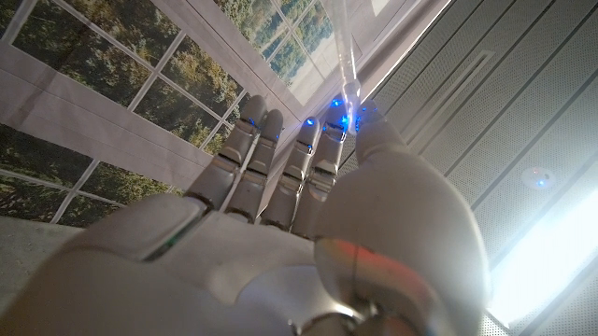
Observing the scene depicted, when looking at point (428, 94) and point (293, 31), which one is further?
point (428, 94)

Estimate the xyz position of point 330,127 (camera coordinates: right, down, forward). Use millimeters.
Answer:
(18, -30, 140)

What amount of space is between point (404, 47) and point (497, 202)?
2.748 ft

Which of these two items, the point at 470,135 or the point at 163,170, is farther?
the point at 470,135

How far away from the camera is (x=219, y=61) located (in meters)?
0.573

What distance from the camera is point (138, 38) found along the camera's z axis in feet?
1.549

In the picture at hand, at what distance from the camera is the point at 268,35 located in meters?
0.598

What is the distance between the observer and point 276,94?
2.306 ft

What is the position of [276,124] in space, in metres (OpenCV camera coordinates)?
(-0.020, -0.035, 0.155)

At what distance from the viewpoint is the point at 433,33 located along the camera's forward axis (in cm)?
165.2

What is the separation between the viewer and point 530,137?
41.39 inches

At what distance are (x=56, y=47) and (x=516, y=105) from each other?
1815mm

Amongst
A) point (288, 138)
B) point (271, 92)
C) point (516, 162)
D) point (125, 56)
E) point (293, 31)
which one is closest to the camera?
point (125, 56)

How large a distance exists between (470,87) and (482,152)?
445mm

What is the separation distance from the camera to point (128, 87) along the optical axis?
0.507 metres

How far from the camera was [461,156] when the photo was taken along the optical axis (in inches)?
47.19

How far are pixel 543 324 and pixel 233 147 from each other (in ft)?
4.252

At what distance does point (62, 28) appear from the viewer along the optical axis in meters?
0.411

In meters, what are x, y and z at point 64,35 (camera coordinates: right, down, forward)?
(-0.478, -0.259, 0.417)

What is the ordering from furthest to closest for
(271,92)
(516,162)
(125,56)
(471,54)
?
(471,54), (516,162), (271,92), (125,56)

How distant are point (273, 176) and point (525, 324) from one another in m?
1.145

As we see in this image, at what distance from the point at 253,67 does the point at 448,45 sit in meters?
1.625

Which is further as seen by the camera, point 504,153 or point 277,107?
point 504,153
